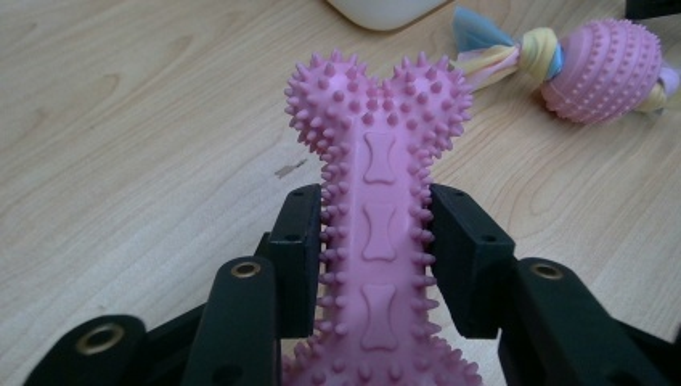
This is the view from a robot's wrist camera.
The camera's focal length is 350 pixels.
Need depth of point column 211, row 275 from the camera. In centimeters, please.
17.1

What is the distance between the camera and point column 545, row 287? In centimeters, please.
6.1

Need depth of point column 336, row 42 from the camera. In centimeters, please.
23.5

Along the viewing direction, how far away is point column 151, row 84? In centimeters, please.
20.8

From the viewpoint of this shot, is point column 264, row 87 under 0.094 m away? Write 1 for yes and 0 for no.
0

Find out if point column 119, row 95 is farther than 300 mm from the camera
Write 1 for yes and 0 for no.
0

